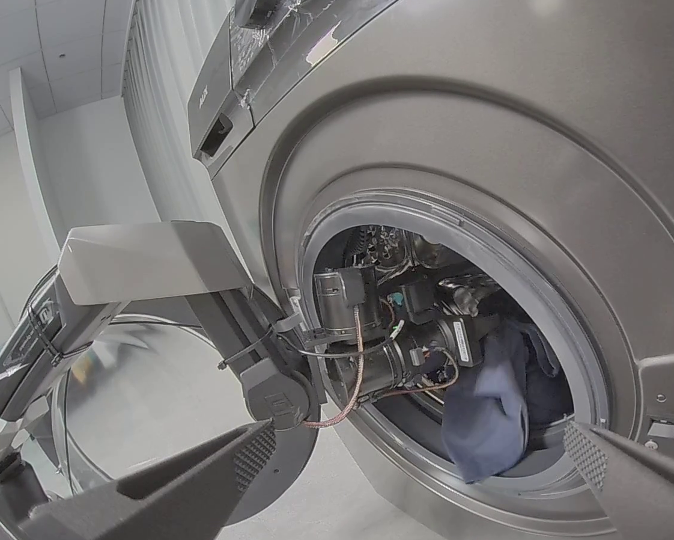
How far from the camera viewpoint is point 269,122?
0.251m

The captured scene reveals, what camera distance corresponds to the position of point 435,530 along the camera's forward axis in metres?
0.464

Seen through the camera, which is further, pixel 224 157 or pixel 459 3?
pixel 224 157

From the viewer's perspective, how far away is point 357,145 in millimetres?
200

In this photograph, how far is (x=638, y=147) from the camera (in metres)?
0.074

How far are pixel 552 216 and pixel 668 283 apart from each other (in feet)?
0.202

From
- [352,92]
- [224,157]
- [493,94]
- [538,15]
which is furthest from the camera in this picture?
[224,157]

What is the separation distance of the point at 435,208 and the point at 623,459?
5.82 inches

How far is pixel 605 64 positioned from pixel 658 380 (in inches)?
6.03

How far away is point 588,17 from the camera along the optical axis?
0.217ft

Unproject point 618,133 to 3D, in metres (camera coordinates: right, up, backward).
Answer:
(0.099, 0.052, -0.078)

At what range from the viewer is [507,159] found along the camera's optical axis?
124mm

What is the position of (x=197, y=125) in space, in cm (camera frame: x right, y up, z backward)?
(-18.6, 18.2, -37.8)

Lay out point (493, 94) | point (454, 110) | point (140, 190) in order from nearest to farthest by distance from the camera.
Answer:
point (493, 94) < point (454, 110) < point (140, 190)

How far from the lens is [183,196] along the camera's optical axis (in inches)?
97.82

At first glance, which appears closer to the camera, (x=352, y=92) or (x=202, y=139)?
(x=352, y=92)

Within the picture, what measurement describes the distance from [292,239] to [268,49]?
7.28 inches

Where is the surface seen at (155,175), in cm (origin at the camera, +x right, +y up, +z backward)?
(-196.7, 97.5, -313.6)

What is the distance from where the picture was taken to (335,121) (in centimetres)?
20.2

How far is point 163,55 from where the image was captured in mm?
1836

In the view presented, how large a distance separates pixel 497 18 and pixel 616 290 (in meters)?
0.132

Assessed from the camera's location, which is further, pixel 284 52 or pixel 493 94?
pixel 284 52

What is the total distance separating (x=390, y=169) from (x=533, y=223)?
0.095m
